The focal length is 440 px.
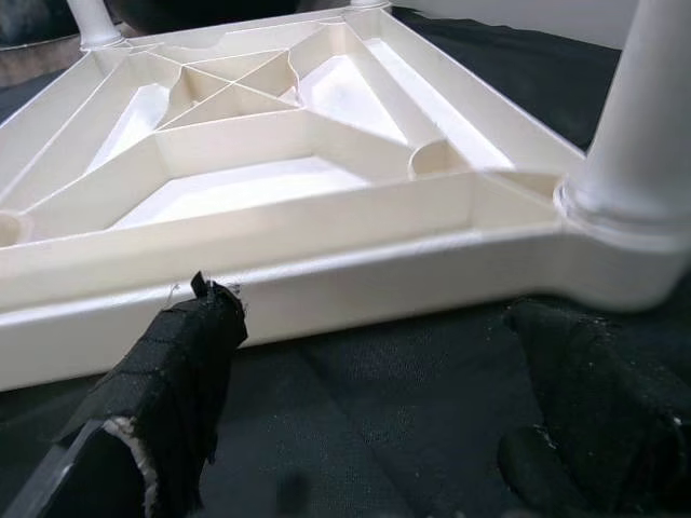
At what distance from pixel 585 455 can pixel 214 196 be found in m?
0.216

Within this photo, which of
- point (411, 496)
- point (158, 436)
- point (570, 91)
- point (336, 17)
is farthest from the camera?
point (336, 17)

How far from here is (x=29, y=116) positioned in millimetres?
294

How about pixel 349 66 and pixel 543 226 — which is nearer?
pixel 543 226

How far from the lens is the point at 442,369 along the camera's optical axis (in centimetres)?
15.1

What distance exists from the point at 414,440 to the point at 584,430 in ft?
0.219

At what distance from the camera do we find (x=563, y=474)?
7.9 cm

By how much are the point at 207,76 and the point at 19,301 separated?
0.768ft

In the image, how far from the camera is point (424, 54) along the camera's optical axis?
0.373 meters

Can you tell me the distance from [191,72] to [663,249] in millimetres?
336

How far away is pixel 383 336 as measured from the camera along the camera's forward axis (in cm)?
16.3

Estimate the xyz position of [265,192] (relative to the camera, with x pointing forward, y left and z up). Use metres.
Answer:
(0.243, 0.047, 0.036)

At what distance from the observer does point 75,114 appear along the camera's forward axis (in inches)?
12.19

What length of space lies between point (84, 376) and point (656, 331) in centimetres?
20.0

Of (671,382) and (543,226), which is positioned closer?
(671,382)

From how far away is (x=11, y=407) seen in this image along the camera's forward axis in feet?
0.512

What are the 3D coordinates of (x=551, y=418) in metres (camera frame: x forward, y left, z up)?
(0.085, -0.039, -0.031)

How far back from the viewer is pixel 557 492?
0.076m

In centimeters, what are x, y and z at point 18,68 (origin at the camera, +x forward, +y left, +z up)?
(75.4, 57.0, 32.3)

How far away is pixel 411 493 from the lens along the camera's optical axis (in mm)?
122

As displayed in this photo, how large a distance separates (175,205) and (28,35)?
759 millimetres

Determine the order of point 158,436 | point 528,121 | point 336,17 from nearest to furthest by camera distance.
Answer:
point 158,436 < point 528,121 < point 336,17

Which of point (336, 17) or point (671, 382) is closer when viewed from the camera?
point (671, 382)
